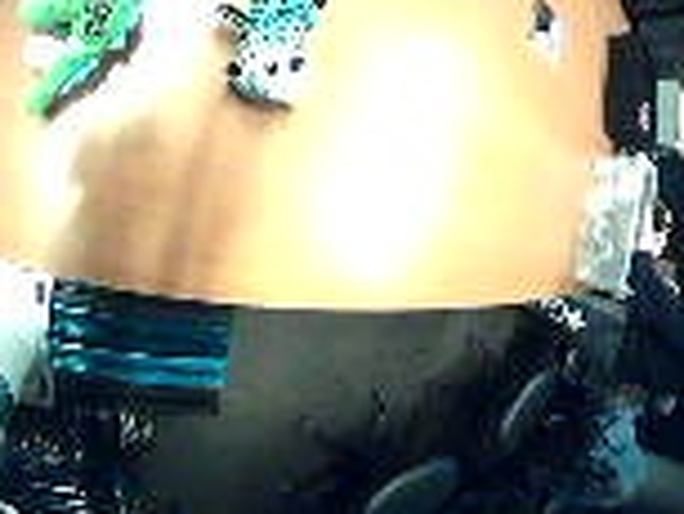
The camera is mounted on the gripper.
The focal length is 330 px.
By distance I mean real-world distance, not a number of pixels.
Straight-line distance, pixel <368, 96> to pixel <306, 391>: 1381 millimetres.
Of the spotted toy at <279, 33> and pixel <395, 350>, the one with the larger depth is pixel <395, 350>.
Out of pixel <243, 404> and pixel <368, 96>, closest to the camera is pixel <368, 96>.
